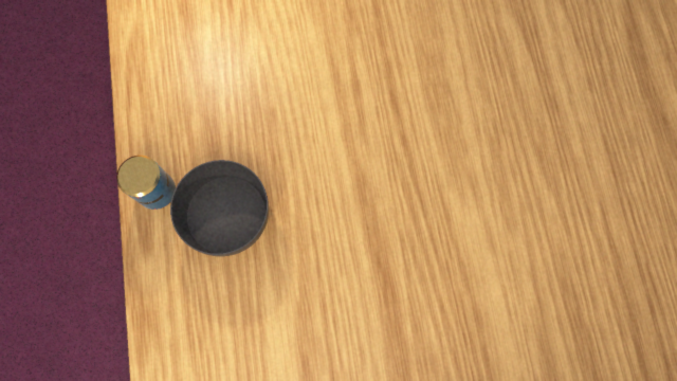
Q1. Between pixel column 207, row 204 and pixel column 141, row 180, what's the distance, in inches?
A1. roughly 6 in

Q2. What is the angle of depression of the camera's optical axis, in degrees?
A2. roughly 76 degrees

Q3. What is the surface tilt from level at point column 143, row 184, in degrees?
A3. roughly 1 degree

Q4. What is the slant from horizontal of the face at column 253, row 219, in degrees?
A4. roughly 0 degrees

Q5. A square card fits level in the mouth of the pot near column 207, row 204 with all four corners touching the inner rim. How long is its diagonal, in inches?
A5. roughly 7 in

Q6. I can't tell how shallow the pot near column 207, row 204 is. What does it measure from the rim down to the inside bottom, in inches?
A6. roughly 3 in

